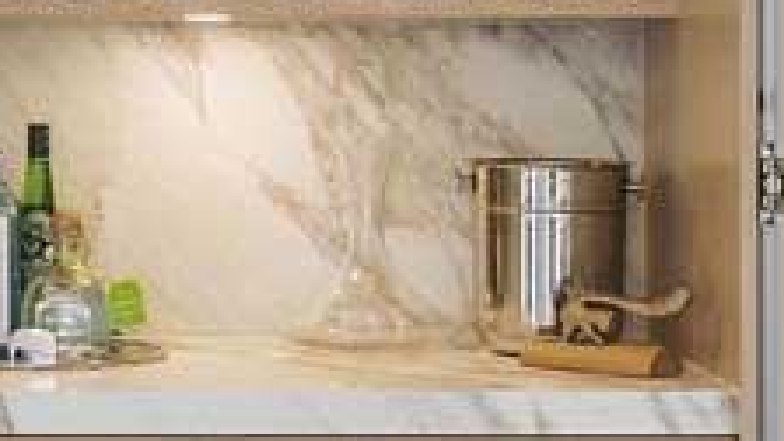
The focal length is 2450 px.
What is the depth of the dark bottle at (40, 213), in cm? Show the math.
Edges: (34, 121), (33, 298)
Physical span ≈ 23.5 cm
Span in pixels = √((34 - 33)² + (298 - 121)²) = 177 px
Depth = focal length × physical span / span in pixels = 2450 × 23.5 / 177 = 325.3 cm
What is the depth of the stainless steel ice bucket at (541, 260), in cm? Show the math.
Edges: (546, 157), (546, 335)
Physical span ≈ 23.0 cm
Span in pixels = 335 - 157 = 178 px
Depth = focal length × physical span / span in pixels = 2450 × 23.0 / 178 = 316.6 cm
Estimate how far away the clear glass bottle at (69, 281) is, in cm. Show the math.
Edges: (63, 213), (63, 367)
Physical span ≈ 19.7 cm
Span in pixels = 367 - 213 = 154 px
Depth = focal length × physical span / span in pixels = 2450 × 19.7 / 154 = 313.4 cm
